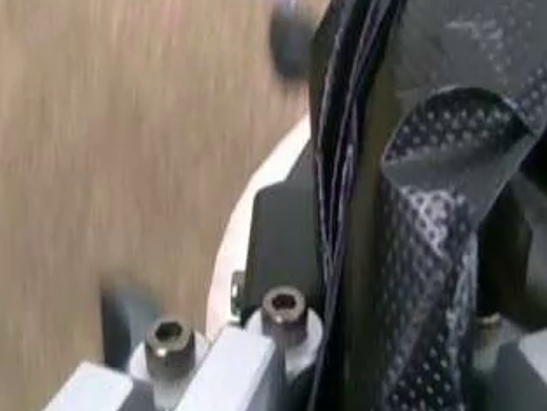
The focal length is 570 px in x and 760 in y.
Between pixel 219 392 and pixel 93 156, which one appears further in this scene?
pixel 93 156

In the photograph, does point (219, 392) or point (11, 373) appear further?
point (11, 373)

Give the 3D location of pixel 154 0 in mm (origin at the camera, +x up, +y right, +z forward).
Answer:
(126, -96, 461)

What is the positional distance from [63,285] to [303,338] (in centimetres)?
32.9

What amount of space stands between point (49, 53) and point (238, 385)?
1.245 feet

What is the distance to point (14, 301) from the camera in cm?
37.0

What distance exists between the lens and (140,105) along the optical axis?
44.0 centimetres

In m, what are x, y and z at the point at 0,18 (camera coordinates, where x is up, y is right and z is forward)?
(0.098, -0.189, 0.395)

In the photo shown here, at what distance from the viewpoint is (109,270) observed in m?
0.407

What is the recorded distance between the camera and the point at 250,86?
1.634 feet

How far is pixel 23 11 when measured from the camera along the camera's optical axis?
1.328 feet

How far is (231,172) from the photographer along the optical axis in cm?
47.5

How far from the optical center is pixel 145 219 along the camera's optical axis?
428mm

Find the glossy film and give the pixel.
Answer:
[441,208]

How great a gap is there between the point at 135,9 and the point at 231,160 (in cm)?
11.9

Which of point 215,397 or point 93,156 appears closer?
point 215,397

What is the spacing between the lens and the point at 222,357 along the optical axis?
8.3cm

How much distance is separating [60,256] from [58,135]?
64 millimetres
